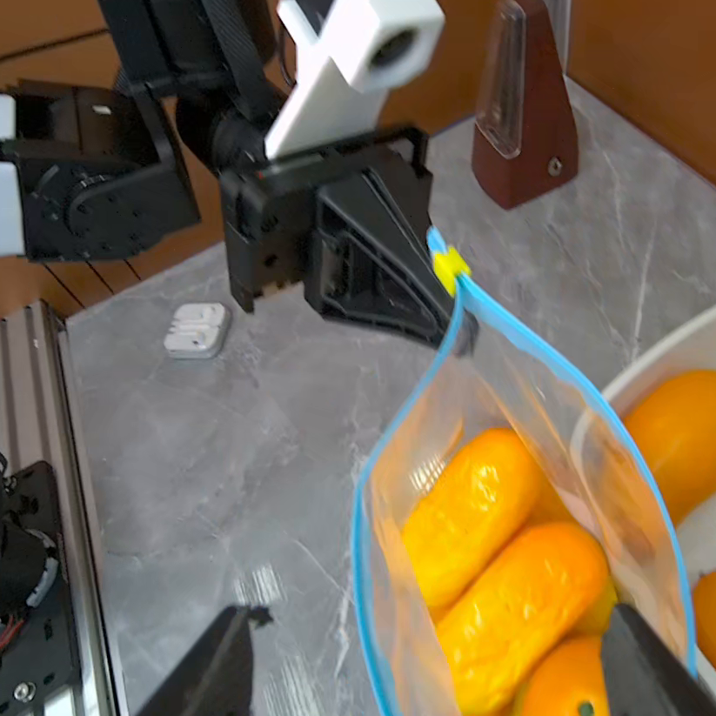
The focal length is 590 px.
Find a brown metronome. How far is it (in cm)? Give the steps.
Location: (525, 157)
Endpoints: (495, 20), (535, 197)
Apparent size = √((535 - 495)² + (197 - 20)²) = 181 px
Actual size ≈ 18.4 cm
Distance = focal length × actual size / apparent size = 590 × 18.4 / 181 = 60.0 cm
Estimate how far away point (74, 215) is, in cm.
27.6
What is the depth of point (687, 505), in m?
0.436
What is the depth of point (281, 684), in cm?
43.2
